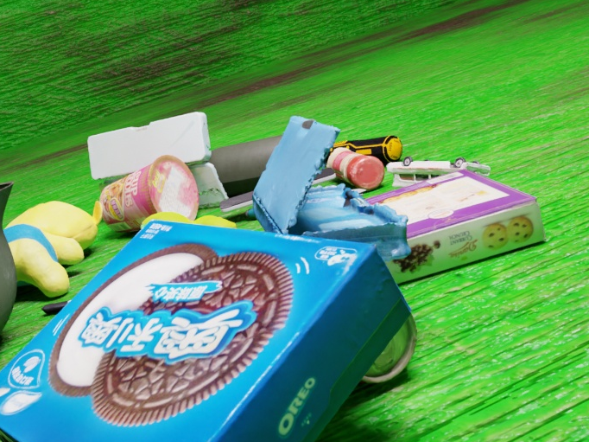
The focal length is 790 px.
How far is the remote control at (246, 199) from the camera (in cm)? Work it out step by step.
Edge pixels: (220, 210), (335, 174)
Actual span across the view ~ 14.9 cm
Apparent span = sqrt((335 - 220)**2 + (210 - 174)**2) = 121 px
Distance from the camera = focal length * actual span / apparent span = 790 * 14.9 / 121 = 97.3 cm
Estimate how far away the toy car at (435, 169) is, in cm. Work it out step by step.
Edge pixels: (393, 180), (490, 166)
Actual span across the view ~ 10.7 cm
Apparent span = sqrt((490 - 393)**2 + (180 - 166)**2) = 98 px
Distance from the camera = focal length * actual span / apparent span = 790 * 10.7 / 98 = 86.3 cm
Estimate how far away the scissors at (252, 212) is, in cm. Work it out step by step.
Edge pixels: (251, 204), (363, 192)
Actual span across the view ~ 13.7 cm
Apparent span = sqrt((363 - 251)**2 + (204 - 192)**2) = 113 px
Distance from the camera = focal length * actual span / apparent span = 790 * 13.7 / 113 = 95.8 cm
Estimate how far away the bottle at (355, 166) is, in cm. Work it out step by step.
Edge pixels: (327, 159), (383, 178)
Actual span across the view ~ 7.4 cm
Apparent span = sqrt((383 - 327)**2 + (178 - 159)**2) = 59 px
Distance from the camera = focal length * actual span / apparent span = 790 * 7.4 / 59 = 99.1 cm
